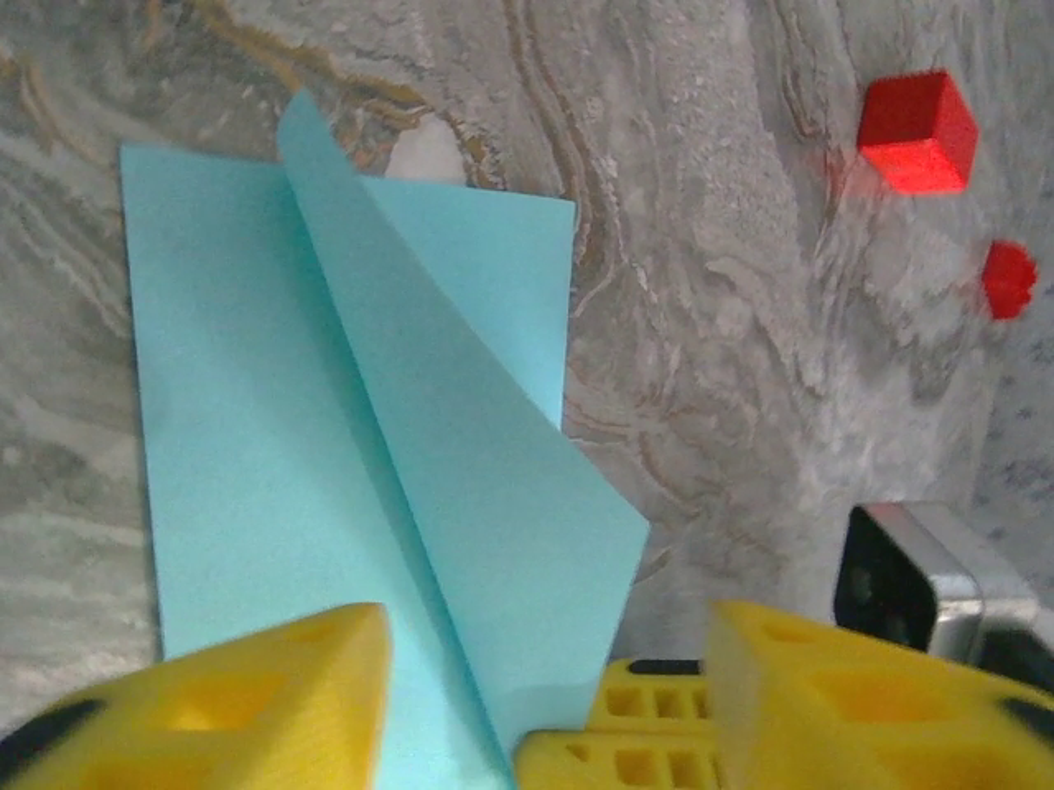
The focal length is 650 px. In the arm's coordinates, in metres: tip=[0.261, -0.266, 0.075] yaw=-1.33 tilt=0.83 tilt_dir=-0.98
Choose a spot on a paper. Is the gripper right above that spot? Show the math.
Paper: pixel (293, 502)
Where the gripper would land: (338, 526)
Gap right in the image ~ -0.009 m
Gap up in the image ~ 0.007 m
Image right, in the arm's axes = (cos(yaw), sin(yaw)) = (cos(-1.33), sin(-1.33)) = (0.238, -0.971)
Image up, in the arm's axes = (-sin(yaw), cos(yaw)) = (0.971, 0.238)
Move = gap right * image right + gap up * image up = -0.009 * (0.238, -0.971) + 0.007 * (0.971, 0.238) = (0.005, 0.010) m
New position = tip + move = (0.261, -0.266) + (0.005, 0.010) = (0.266, -0.256) m
Distance to move = sqrt(0.005**2 + 0.010**2) = 0.011 m
Lined up (within 0.02 m)? 0.011 < 0.02, so yes
